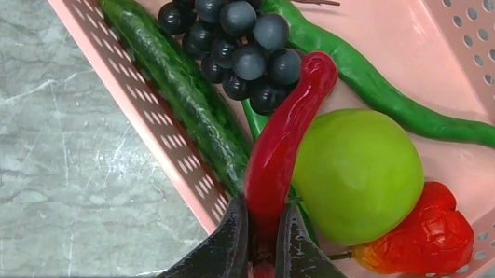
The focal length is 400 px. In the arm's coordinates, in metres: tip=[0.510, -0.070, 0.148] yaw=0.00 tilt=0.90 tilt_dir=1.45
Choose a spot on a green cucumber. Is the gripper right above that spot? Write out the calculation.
Green cucumber: at (175, 88)
Spot straight below the gripper: (250, 190)
Offset right in the picture ≈ -0.046 m
Offset up in the picture ≈ 0.062 m
Picture right, in the arm's axes = (cos(yaw), sin(yaw)) = (cos(0.00), sin(0.00)) = (1.000, 0.000)
Picture up, in the arm's axes = (-sin(yaw), cos(yaw)) = (0.000, 1.000)
Move = offset right × picture right + offset up × picture up = -0.046 × (1.000, 0.000) + 0.062 × (0.000, 1.000) = (-0.046, 0.062) m
Target = tip + move = (0.510, -0.070) + (-0.046, 0.062) = (0.464, -0.008) m
Distance to move = √((-0.046)² + 0.062²) = 0.077 m
Lined up (within 0.02 m)? 0.077 ≥ 0.02, so no
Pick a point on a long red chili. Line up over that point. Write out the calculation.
Long red chili: at (294, 119)
Spot straight below the gripper: (250, 190)
Offset right in the picture ≈ 0.003 m
Offset up in the picture ≈ 0.031 m
Picture right, in the arm's axes = (cos(yaw), sin(yaw)) = (cos(0.00), sin(0.00)) = (1.000, 0.000)
Picture up, in the arm's axes = (-sin(yaw), cos(yaw)) = (0.000, 1.000)
Move = offset right × picture right + offset up × picture up = 0.003 × (1.000, 0.000) + 0.031 × (0.000, 1.000) = (0.003, 0.031) m
Target = tip + move = (0.510, -0.070) + (0.003, 0.031) = (0.513, -0.039) m
Distance to move = √(0.003² + 0.031²) = 0.031 m
Lined up already (within 0.02 m)? 0.031 ≥ 0.02, so no
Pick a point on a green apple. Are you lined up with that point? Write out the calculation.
Green apple: at (357, 175)
Spot straight below the gripper: (250, 190)
Offset right in the picture ≈ 0.050 m
Offset up in the picture ≈ 0.012 m
Picture right, in the arm's axes = (cos(yaw), sin(yaw)) = (cos(0.00), sin(0.00)) = (1.000, 0.000)
Picture up, in the arm's axes = (-sin(yaw), cos(yaw)) = (0.000, 1.000)
Move = offset right × picture right + offset up × picture up = 0.050 × (1.000, 0.000) + 0.012 × (0.000, 1.000) = (0.050, 0.012) m
Target = tip + move = (0.510, -0.070) + (0.050, 0.012) = (0.560, -0.058) m
Distance to move = √(0.050² + 0.012²) = 0.051 m
Lined up (within 0.02 m)? 0.051 ≥ 0.02, so no
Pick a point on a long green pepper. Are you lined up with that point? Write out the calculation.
Long green pepper: at (399, 101)
Spot straight below the gripper: (250, 190)
Offset right in the picture ≈ 0.096 m
Offset up in the picture ≈ 0.060 m
Picture right, in the arm's axes = (cos(yaw), sin(yaw)) = (cos(0.00), sin(0.00)) = (1.000, 0.000)
Picture up, in the arm's axes = (-sin(yaw), cos(yaw)) = (0.000, 1.000)
Move = offset right × picture right + offset up × picture up = 0.096 × (1.000, 0.000) + 0.060 × (0.000, 1.000) = (0.096, 0.060) m
Target = tip + move = (0.510, -0.070) + (0.096, 0.060) = (0.606, -0.010) m
Distance to move = √(0.096² + 0.060²) = 0.113 m
Lined up (within 0.02 m)? 0.113 ≥ 0.02, so no
